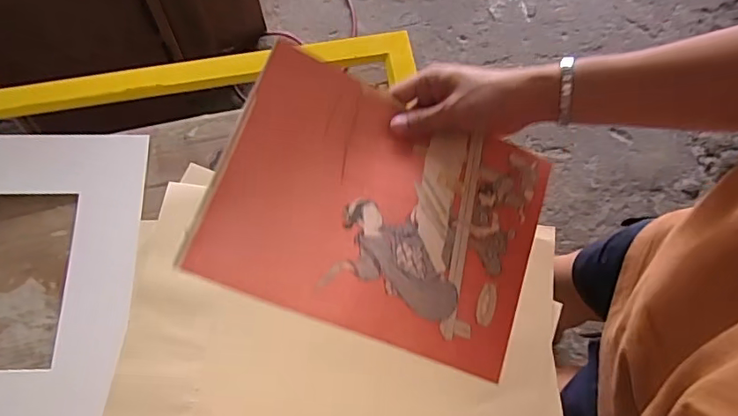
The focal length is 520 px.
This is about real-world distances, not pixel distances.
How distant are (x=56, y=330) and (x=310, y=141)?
1.238 ft

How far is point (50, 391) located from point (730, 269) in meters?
0.645

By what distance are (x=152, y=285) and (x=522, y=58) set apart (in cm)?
136.1

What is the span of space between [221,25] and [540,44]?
0.955 m

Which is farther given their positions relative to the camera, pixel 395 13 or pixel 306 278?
pixel 395 13

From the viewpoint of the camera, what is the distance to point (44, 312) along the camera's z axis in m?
0.588

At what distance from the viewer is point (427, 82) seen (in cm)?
47.2

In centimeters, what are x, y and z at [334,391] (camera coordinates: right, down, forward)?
(-3.9, 20.4, 58.1)

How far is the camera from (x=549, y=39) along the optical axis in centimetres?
161.1

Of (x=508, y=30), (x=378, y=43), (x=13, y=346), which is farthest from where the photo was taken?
(x=508, y=30)

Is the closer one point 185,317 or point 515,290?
point 515,290

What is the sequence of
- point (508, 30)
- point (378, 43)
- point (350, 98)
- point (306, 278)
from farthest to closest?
point (508, 30)
point (378, 43)
point (350, 98)
point (306, 278)

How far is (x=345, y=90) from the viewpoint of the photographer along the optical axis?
1.525 ft

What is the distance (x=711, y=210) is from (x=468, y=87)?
217 mm

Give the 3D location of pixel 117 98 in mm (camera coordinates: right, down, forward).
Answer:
(-322, -141, 669)

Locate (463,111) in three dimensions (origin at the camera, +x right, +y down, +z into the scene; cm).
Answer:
(8.1, -8.3, 44.9)

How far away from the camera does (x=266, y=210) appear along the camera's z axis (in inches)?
16.89

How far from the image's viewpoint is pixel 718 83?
1.338 ft

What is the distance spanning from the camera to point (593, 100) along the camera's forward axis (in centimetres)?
44.2

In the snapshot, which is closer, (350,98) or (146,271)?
(350,98)

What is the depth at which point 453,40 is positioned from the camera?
1.600m

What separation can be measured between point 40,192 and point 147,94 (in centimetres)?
17.4

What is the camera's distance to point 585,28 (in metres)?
1.645
